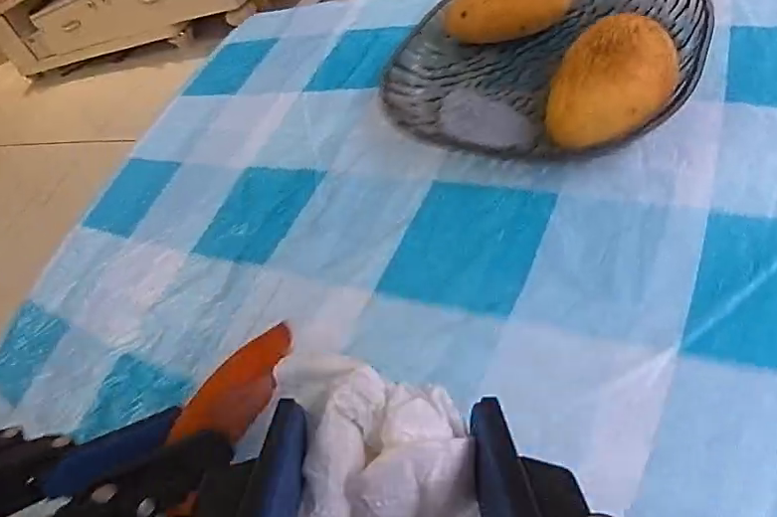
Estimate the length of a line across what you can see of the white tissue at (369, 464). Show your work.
Real size ≈ 2.9 cm
Opposite edges: (303, 471), (471, 455)
Size in pixels = √((471 − 303)² + (471 − 455)²) = 169 px
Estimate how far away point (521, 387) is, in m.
0.18
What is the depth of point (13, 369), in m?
0.29
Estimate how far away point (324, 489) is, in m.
0.10
